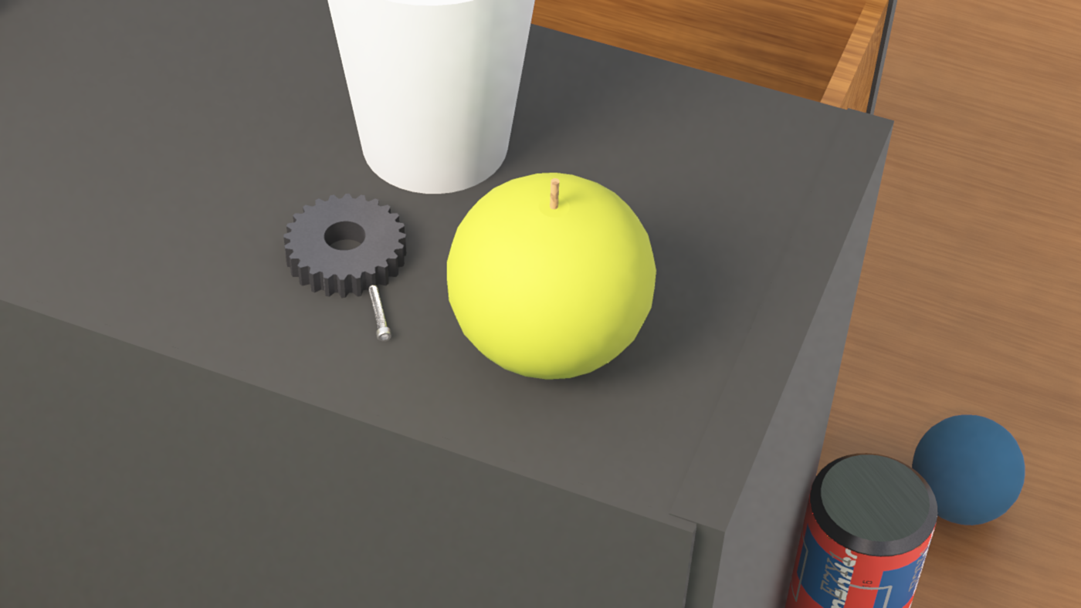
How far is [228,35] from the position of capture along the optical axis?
67.9cm

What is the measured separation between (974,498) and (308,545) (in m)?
0.392

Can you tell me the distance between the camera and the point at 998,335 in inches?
39.69

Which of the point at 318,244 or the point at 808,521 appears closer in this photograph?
the point at 318,244

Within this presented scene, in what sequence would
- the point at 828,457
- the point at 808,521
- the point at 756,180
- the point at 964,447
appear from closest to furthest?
the point at 756,180 < the point at 808,521 < the point at 964,447 < the point at 828,457

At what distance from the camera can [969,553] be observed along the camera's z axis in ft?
2.979

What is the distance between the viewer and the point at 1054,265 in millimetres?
1046

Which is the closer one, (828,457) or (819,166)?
(819,166)

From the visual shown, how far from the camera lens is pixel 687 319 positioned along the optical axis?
58.8 centimetres

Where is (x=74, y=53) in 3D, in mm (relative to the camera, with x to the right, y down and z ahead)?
(-170, -91, 670)

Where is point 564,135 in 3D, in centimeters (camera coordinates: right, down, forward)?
(0.9, -5.9, 64.6)

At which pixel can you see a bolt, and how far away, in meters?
[379, 315], 0.580 meters

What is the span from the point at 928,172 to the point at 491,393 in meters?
0.596

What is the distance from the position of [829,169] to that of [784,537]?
0.581ft

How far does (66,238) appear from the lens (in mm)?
605

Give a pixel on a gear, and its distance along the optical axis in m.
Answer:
(347, 264), 0.588 m

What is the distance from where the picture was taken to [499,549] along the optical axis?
1.887 feet

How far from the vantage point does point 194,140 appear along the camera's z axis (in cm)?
63.9

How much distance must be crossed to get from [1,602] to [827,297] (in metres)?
0.360
